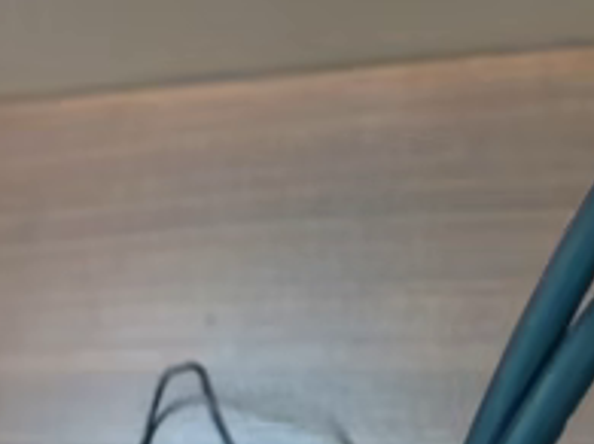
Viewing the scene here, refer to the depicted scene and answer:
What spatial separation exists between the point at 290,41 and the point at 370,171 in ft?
0.31

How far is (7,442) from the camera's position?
547 mm

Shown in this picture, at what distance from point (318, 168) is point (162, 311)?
11.2cm

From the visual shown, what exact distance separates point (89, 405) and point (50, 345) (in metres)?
0.05

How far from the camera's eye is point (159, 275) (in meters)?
0.56

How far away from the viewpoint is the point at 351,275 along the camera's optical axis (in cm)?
49.2

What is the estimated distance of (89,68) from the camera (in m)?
0.64

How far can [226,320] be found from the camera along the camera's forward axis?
51.6cm

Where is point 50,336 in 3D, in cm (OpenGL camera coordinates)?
(-13.4, -6.4, -57.1)

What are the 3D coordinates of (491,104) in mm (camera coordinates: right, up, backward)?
(101, 60, -503)

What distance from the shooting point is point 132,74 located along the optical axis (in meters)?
0.64

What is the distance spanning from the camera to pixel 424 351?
45.0cm

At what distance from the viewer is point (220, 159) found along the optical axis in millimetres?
577

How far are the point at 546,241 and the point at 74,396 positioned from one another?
0.863ft

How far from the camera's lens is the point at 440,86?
52.6cm

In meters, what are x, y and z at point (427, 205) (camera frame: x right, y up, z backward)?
(0.066, 0.008, -0.490)

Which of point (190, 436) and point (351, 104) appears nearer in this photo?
point (190, 436)

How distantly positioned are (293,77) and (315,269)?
0.13 metres

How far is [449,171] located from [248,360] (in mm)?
138

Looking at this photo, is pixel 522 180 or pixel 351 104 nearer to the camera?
pixel 522 180
